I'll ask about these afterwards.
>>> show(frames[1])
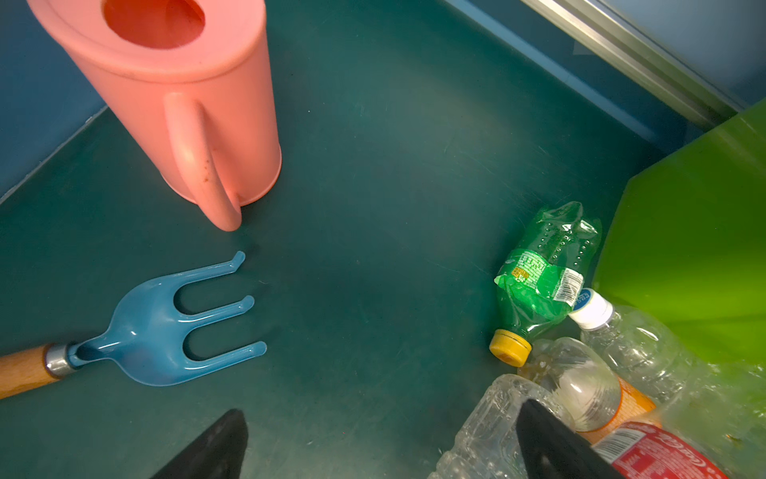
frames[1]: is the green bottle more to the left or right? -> Right
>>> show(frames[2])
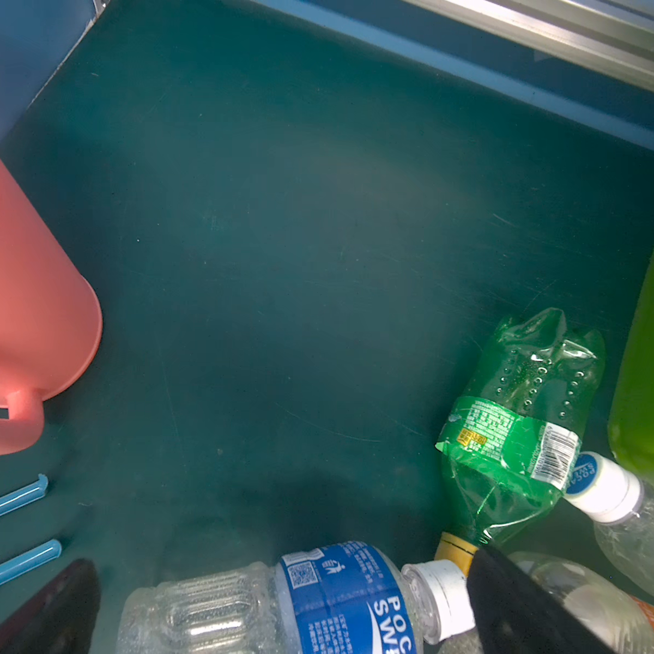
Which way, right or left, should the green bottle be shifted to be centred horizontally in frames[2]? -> Left
